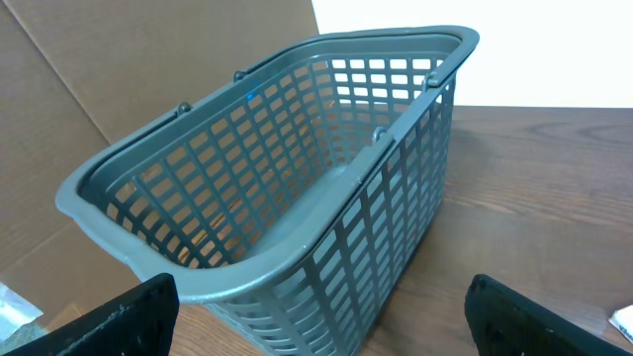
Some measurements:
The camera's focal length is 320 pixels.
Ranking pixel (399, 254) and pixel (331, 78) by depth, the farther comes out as pixel (331, 78).
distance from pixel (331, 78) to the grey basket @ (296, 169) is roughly 7.0 inches
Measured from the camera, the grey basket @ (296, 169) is 23.7 inches away.
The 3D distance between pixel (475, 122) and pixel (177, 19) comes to 24.5 inches.
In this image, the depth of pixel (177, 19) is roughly 20.7 inches.
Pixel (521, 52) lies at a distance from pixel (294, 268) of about 27.9 inches.
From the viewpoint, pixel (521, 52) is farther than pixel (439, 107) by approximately 12.7 inches.
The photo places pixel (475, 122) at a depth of 27.8 inches.
